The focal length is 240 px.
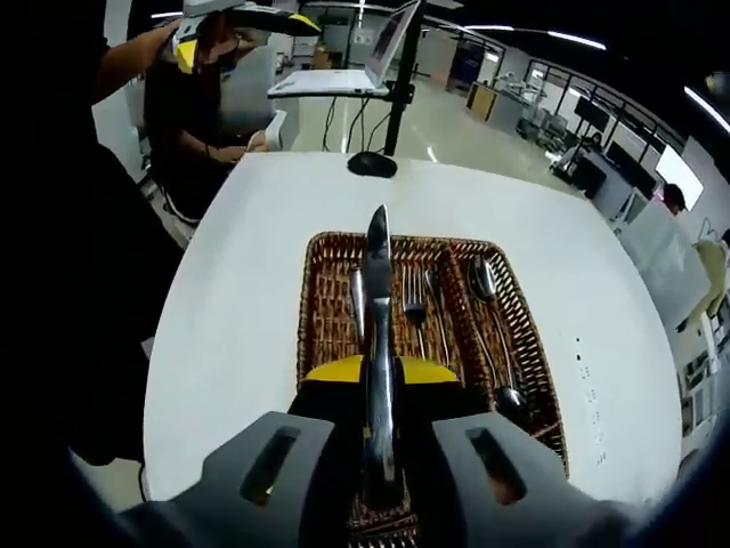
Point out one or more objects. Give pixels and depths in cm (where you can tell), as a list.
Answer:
- white table (228, 331): 22.7 cm
- steel knife (378, 263): 14.2 cm
- stand (402, 94): 55.9 cm
- brown wicker basket (310, 299)

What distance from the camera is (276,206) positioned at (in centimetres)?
37.2

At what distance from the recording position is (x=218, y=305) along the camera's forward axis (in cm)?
24.4

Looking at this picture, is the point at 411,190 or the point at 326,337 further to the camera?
the point at 411,190

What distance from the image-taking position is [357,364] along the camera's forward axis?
0.320 feet

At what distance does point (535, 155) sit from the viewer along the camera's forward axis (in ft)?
11.354

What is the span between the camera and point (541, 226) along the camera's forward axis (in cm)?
46.6

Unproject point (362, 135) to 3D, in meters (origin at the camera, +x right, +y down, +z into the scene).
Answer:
(-0.174, -1.344, 2.479)

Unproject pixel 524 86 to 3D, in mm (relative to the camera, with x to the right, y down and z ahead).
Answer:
(3187, -3676, 3559)

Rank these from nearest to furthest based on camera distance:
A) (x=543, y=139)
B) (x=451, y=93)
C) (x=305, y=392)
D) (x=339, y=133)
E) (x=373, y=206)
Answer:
(x=305, y=392) < (x=373, y=206) < (x=339, y=133) < (x=543, y=139) < (x=451, y=93)

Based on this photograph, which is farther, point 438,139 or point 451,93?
point 451,93

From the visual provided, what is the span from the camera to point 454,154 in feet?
8.408

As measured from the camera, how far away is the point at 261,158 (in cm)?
47.2

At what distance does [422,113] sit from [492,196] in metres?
3.844

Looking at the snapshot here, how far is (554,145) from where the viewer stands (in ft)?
12.588

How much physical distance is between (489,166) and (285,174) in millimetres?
2777

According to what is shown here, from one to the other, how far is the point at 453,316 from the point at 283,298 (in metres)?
0.203

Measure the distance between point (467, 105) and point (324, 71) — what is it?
5.512 metres
